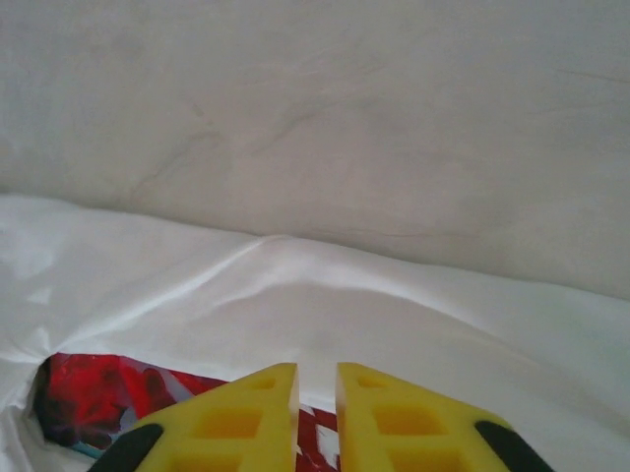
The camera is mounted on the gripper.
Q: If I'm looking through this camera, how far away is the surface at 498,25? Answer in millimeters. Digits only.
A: 155
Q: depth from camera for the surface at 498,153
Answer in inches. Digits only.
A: 6.1
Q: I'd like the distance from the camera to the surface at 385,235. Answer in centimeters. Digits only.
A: 17.4
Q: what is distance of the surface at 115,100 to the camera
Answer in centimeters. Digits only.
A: 23.2
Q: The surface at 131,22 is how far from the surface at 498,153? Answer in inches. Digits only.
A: 8.5
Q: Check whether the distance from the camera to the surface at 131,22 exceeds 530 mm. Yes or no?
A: No
